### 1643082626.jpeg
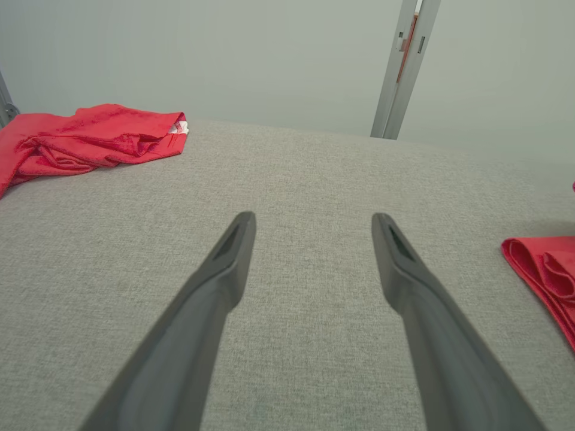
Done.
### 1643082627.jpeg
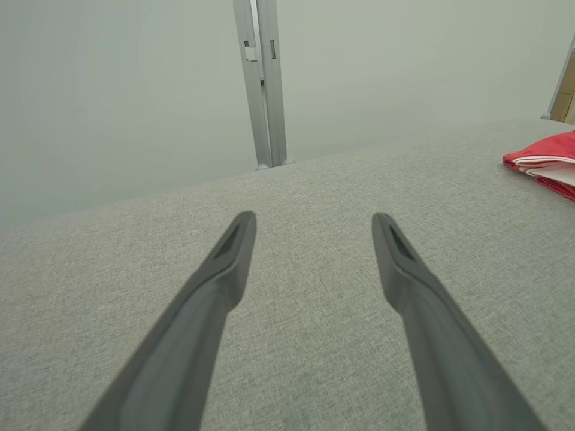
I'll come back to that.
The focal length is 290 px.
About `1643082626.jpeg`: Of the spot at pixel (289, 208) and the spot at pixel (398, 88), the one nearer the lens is the spot at pixel (289, 208).
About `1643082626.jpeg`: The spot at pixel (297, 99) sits 0.73 m from the camera.
